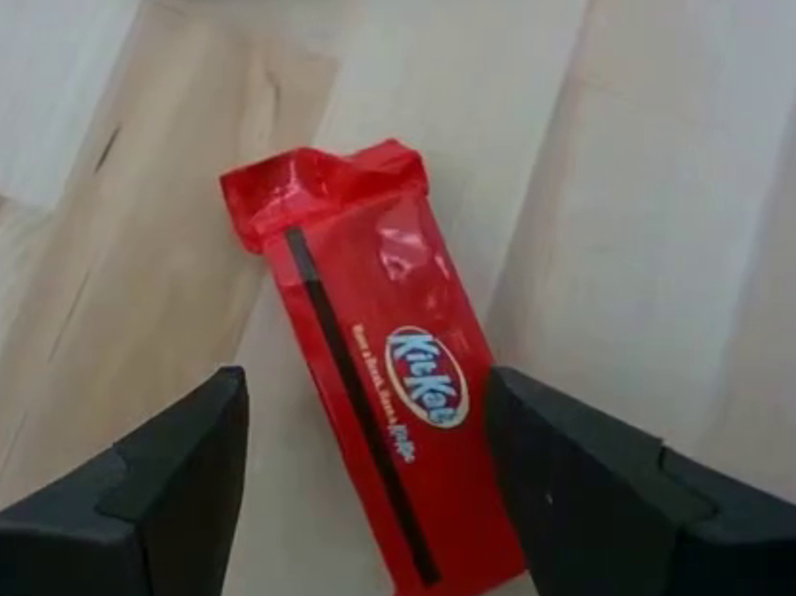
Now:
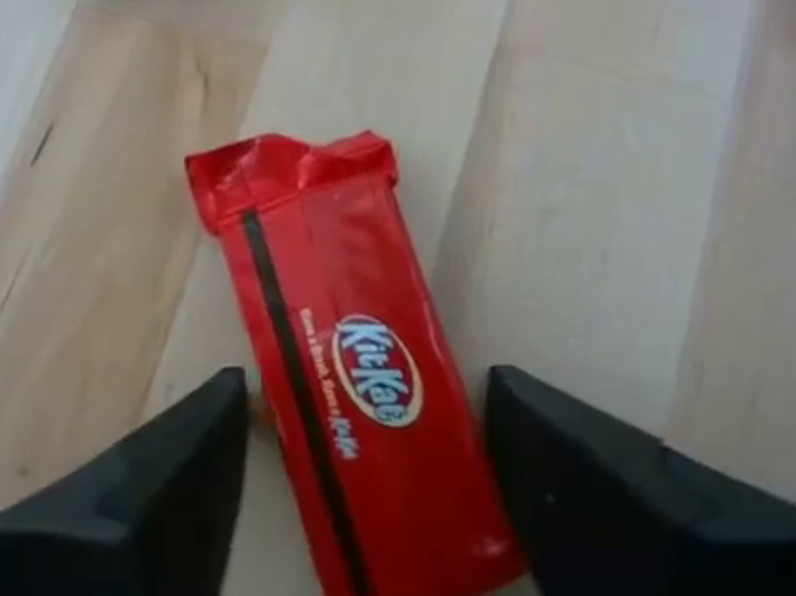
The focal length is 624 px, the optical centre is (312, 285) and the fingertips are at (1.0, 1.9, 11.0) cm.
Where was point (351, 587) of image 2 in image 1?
[417, 572]
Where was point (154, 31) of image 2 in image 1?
[224, 36]
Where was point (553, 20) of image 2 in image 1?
[620, 55]
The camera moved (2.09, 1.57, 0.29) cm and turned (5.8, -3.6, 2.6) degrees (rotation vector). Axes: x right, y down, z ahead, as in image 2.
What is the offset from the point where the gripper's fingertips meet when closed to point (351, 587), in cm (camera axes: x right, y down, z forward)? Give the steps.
Same point in image 1: (417, 572)
Lens distortion: small
Corrected for the turn = (417, 572) rotated by (-5.8, 3.6, -2.6) degrees = (480, 651)
Shift in x = 480 − 351 = 129 px
Pixels from centre = 480 − 312 = 168 px
Depth = (focal length × move right − pixels from centre × move ahead) / shift = (624 × 2.09 − 168 × 0.29) / 129 = (1304.16 − 48.72) / 129 = 1255.44 / 129 = 9.7 cm
Right of the camera = (x − centre x) × depth / focal length = (351 − 312) × 9.7 / 624 = 0.6 cm
Down from the camera = (y − centre y) × depth / focal length = (587 − 285) × 9.7 / 624 = 4.7 cm
From the fingertips = (right, down, depth) − fingertips = (0.6, 4.7, 9.7) − (1.0, 1.9, 11.0) = (-0.4, 2.8, -1.3) cm
If I closed now, would that point be between the fingertips? no
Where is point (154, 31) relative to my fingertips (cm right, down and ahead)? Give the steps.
Same point in image 1: (224, 36)
Lens distortion: small
Corrected for the turn = (224, 36) rotated by (-5.8, 3.6, -2.6) degrees = (257, 111)
Shift in x = 257 − 154 = 103 px
Pixels from centre = 257 − 312 = -55 px
Depth = (focal length × move right − pixels from centre × move ahead) / shift = (624 × 2.09 − (-55) × 0.29) / 103 = (1304.16 − (-15.95)) / 103 = 1320.11 / 103 = 12.8 cm
Right of the camera = (x − centre x) × depth / focal length = (154 − 312) × 12.8 / 624 = -3.2 cm
Down from the camera = (y − centre y) × depth / focal length = (31 − 285) × 12.8 / 624 = -5.2 cm
From the fingertips = (right, down, depth) − fingertips = (-3.2, -5.2, 12.8) − (1.0, 1.9, 11.0) = (-4.2, -7.1, 1.8) cm
If I closed now, would that point be between the fingertips? no
